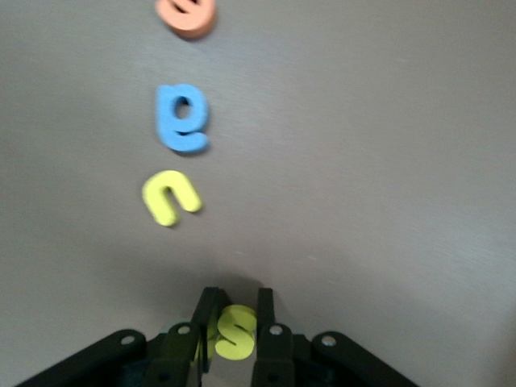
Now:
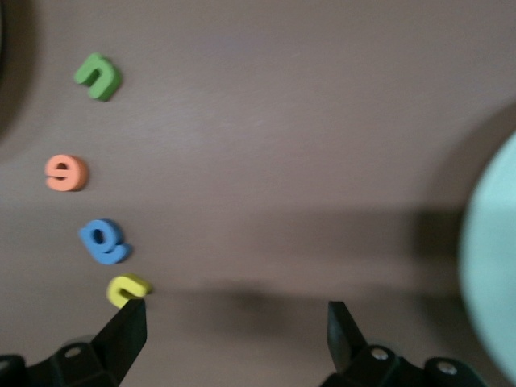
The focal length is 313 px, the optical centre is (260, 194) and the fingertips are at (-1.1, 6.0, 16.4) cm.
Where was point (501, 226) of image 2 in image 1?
out of view
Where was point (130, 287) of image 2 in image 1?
[181, 193]
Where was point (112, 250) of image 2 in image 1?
[188, 134]
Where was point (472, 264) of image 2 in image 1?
out of view
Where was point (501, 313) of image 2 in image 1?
out of view
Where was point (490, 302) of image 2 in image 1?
out of view
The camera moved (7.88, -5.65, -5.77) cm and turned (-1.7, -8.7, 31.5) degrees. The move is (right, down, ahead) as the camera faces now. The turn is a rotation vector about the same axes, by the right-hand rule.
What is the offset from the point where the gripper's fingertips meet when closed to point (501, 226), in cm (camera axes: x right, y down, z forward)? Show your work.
Match in image 1: out of view, so can't triangulate
Depth by eye ≈ 18.0 cm
Right of the camera ≈ 14.0 cm
Down from the camera ≈ 1.9 cm
Offset = (right, down, depth) - fingertips = (14.0, 1.9, 18.0) - (-1.1, 6.0, 16.4) = (15.1, -4.1, 1.6) cm
Would closing now pinch that exact spot? no
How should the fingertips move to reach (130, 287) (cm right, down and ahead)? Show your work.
Match in image 1: (181, 193)
Lens distortion: small
Without the rotation = (181, 193) rotated by (1.7, 8.7, -31.5) degrees = (236, 212)
Disparity in x = 236 - 130 = 106 px
Pixels from centre = 236 - 260 = -24 px
Depth = (focal length × move right - pixels from centre × move ahead) / disparity = (313 × 7.88 - (-24) × (-5.77)) / 106 = (2466.44 - 138.48) / 106 = 2327.96 / 106 = 22.0 cm
Right of the camera = (x - centre x) × depth / focal length = (130 - 260) × 22.0 / 313 = -9.1 cm
Down from the camera = (y - centre y) × depth / focal length = (287 - 194) × 22.0 / 313 = 6.5 cm
Offset = (right, down, depth) - fingertips = (-9.1, 6.5, 22.0) - (-1.1, 6.0, 16.4) = (-8.0, 0.5, 5.6) cm
Would closing now pinch that exact spot? no
